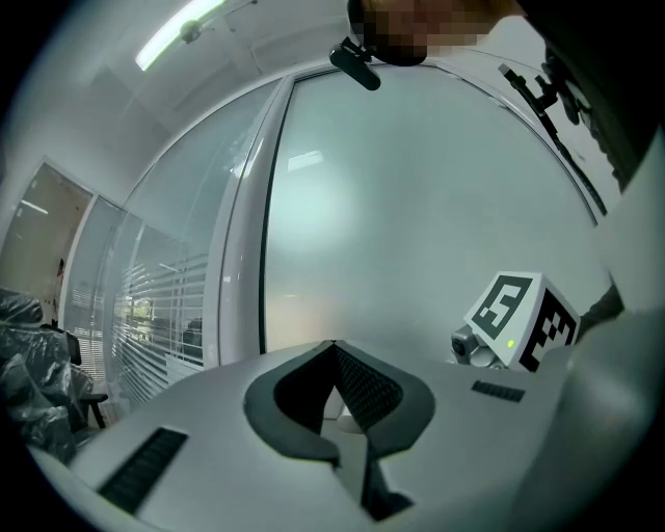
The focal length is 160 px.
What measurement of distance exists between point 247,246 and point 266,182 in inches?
5.64

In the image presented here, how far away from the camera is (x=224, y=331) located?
16.7 cm

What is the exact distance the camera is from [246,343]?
7.00 inches

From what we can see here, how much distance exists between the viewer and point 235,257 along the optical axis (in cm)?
19.7

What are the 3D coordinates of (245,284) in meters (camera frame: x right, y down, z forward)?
(-0.117, 0.024, 0.198)

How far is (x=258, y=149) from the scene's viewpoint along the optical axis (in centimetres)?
26.7

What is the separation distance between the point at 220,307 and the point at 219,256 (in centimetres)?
7.3

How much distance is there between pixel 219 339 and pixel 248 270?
100 millimetres

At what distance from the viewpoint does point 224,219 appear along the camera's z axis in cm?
21.7

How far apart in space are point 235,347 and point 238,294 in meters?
0.07

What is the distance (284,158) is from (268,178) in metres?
0.06

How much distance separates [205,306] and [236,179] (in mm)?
227

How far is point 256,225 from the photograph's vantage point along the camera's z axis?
231 mm

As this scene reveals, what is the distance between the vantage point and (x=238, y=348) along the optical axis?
0.17m

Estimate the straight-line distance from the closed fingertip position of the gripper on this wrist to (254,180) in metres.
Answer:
0.29

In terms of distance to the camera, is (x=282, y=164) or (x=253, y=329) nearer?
(x=253, y=329)

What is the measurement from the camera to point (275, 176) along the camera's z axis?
0.900 feet

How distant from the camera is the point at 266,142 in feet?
0.93

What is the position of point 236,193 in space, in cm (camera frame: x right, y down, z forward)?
(-16.3, -12.5, 23.1)

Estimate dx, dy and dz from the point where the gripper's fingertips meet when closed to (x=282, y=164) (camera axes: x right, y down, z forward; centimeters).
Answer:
(-10.9, -26.4, 17.2)

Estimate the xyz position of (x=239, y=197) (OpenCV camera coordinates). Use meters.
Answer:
(-0.154, -0.115, 0.228)

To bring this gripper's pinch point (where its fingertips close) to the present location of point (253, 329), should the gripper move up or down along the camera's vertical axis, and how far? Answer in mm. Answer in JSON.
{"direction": "down", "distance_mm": 33}
